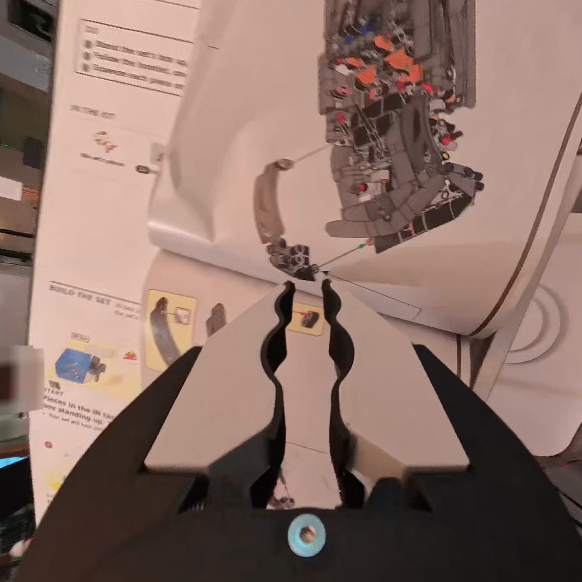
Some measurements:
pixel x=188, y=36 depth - 20.2 cm.
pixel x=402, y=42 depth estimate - 17.1 cm.
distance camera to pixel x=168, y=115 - 20.8 cm.
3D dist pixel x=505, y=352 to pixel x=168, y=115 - 24.1 cm.
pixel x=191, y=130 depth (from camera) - 18.3 cm.
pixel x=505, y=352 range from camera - 16.4 cm.
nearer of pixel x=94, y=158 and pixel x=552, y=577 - Pixel x=552, y=577.
